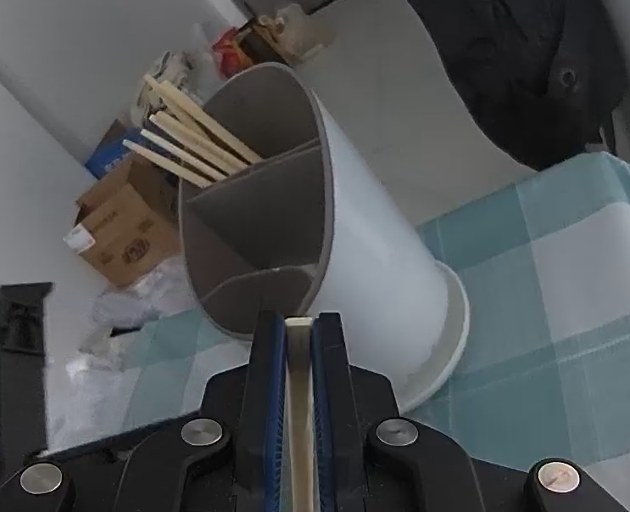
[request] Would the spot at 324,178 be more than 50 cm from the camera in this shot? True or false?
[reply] False
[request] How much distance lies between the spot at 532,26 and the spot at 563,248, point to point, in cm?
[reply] 21.3 cm
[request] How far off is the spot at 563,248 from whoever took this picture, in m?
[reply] 0.287 m
